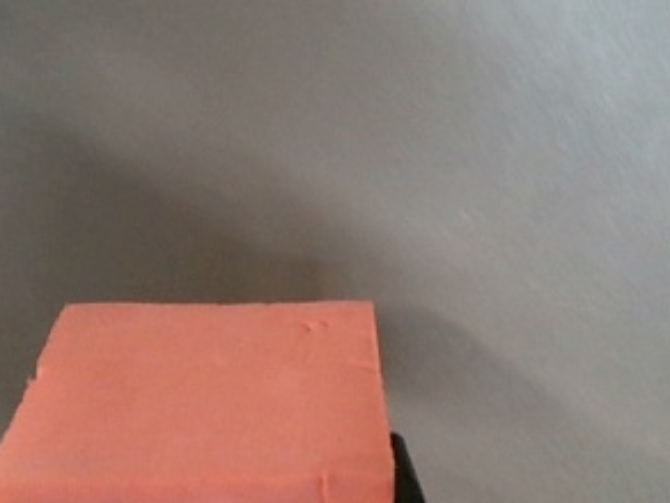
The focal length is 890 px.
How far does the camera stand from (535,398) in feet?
0.69

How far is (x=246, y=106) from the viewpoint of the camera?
0.620 ft

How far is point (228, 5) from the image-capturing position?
18.2cm

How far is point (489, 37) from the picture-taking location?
183 mm

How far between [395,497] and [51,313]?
4.06 inches

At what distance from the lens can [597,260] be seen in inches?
7.80

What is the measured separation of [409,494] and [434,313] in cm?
6.9

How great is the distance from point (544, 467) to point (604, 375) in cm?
2.6

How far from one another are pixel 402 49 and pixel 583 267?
0.06 meters

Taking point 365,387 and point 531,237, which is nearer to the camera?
point 365,387

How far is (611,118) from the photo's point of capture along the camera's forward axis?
0.19 meters

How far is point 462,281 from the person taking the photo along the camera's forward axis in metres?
0.20

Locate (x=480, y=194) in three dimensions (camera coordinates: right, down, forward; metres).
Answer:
(0.031, -0.013, 0.194)

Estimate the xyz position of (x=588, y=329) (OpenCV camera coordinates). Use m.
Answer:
(0.055, 0.017, 0.203)

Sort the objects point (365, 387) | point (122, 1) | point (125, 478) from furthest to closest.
1. point (122, 1)
2. point (365, 387)
3. point (125, 478)

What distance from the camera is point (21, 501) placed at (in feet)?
0.41

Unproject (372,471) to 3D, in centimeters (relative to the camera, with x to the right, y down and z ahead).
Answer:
(0.5, 3.1, 12.9)

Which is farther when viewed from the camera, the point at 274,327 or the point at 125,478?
the point at 274,327

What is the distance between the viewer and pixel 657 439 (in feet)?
0.69

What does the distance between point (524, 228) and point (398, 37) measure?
5.0cm

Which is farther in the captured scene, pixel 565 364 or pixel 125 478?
pixel 565 364

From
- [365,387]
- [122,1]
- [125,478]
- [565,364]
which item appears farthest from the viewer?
[565,364]

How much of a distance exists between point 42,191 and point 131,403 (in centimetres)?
7.2
